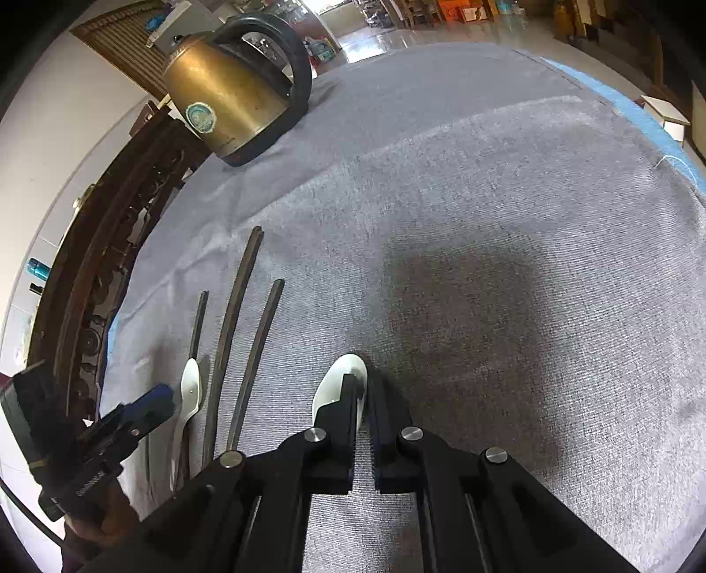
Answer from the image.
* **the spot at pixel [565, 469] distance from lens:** 0.071 m
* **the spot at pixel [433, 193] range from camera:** 0.146 m
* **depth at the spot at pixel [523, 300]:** 0.104 m
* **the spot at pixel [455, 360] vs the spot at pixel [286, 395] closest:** the spot at pixel [455, 360]
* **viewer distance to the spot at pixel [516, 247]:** 0.113 m
